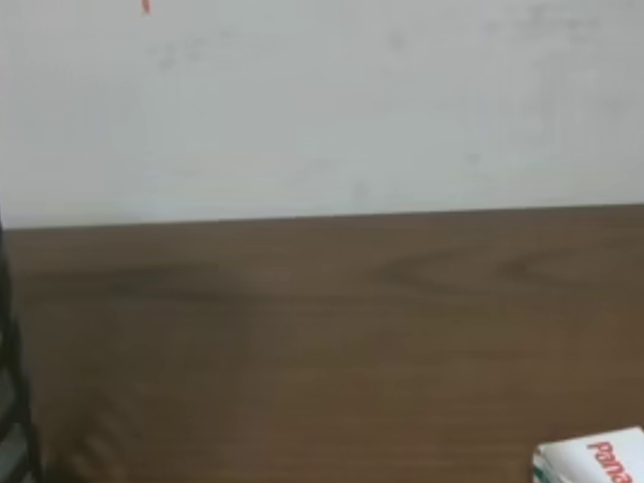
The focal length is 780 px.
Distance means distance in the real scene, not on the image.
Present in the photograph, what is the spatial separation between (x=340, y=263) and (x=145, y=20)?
0.226 metres

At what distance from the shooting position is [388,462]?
0.368 metres

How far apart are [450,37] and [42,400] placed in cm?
36.0

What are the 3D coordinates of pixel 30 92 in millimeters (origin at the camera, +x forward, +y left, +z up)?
(637, 215, 111)

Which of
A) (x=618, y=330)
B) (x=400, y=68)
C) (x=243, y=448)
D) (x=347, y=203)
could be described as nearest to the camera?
(x=243, y=448)

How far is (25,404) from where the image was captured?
308mm

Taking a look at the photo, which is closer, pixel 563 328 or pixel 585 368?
pixel 585 368

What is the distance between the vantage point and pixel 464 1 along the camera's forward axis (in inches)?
21.98

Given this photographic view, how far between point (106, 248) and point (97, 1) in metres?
0.180

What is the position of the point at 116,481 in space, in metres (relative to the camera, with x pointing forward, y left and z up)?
(0.384, 0.095, -0.114)

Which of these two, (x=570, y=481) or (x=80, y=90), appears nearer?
(x=570, y=481)

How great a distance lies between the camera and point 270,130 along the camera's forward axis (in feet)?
2.041

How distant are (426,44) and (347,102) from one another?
0.243 feet

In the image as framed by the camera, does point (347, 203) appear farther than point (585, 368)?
Yes

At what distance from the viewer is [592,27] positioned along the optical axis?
55.2cm

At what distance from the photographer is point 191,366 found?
1.534 feet

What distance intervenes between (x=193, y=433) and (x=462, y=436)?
137 mm

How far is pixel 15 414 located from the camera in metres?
0.296

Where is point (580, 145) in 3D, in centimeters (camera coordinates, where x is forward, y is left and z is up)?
(58.9, -20.1, 7.5)

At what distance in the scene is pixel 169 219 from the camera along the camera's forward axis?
2.192ft

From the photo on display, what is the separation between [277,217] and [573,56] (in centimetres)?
26.5

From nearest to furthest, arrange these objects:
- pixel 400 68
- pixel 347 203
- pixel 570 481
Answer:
pixel 570 481
pixel 400 68
pixel 347 203

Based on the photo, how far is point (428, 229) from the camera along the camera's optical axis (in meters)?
0.601
